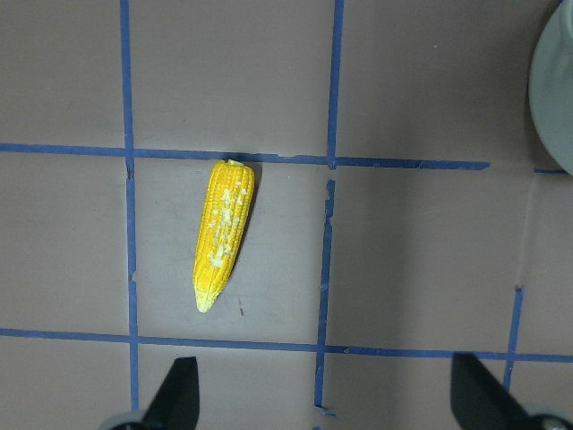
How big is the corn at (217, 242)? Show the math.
Real size ~ 18.4 cm
Edges: (201, 312), (236, 162)
Apparent size = sqrt((236 - 201)**2 + (312 - 162)**2) = 154 px
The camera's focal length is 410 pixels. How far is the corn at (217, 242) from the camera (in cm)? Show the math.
Distance from the camera = focal length * real size / apparent size = 410 * 18.4 / 154 = 49.0 cm
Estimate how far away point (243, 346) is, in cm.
53.4
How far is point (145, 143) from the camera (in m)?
0.491
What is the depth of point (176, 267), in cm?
51.8
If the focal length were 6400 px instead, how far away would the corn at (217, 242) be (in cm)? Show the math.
Distance from the camera = focal length * real size / apparent size = 6400 * 18.4 / 154 = 764.7 cm
